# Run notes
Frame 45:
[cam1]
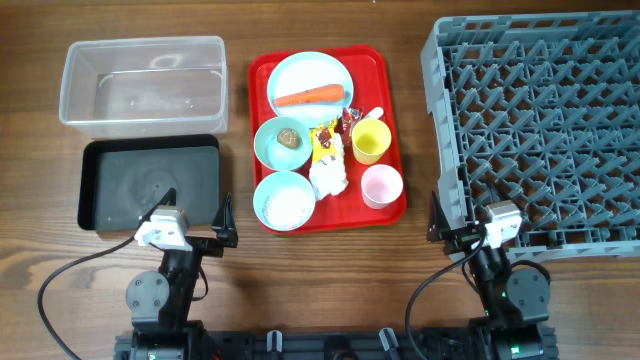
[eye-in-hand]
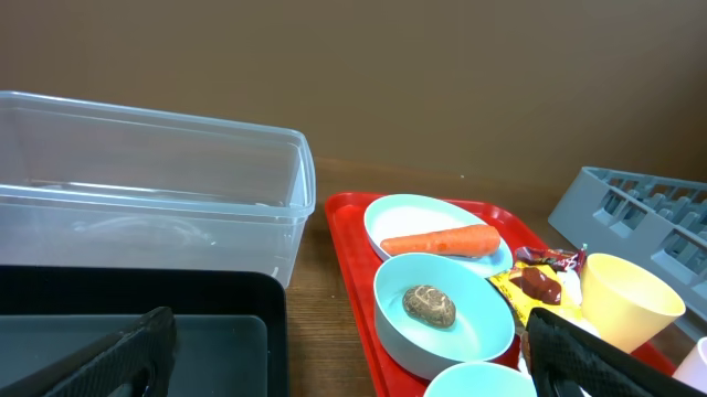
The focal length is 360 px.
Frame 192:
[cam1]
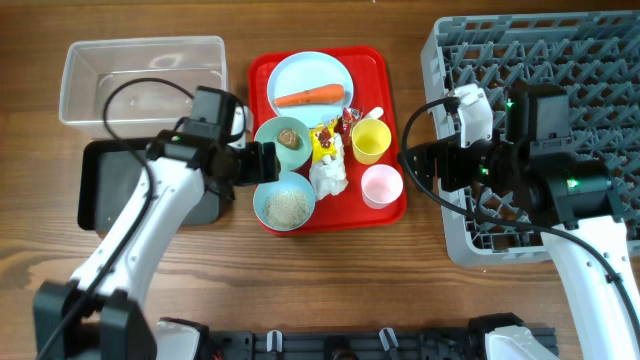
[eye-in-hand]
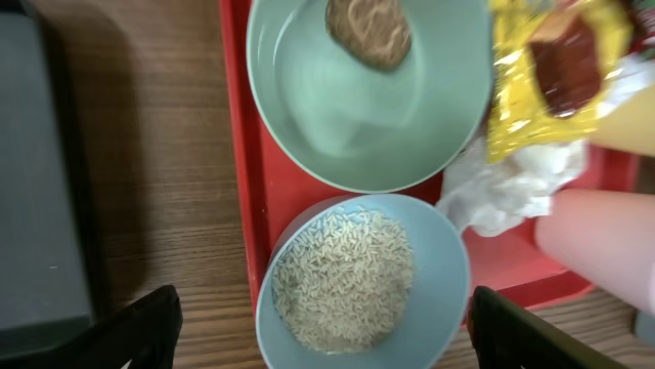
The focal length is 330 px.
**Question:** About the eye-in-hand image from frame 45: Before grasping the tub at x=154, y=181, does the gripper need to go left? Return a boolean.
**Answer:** True

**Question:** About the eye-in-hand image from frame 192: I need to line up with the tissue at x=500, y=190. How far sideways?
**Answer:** 94 mm to the right.

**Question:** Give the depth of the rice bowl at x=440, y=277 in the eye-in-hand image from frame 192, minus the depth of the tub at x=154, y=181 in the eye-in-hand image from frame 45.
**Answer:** -225 mm.

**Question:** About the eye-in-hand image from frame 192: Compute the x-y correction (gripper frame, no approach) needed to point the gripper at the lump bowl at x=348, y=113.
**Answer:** 12 mm to the right, then 25 mm up.

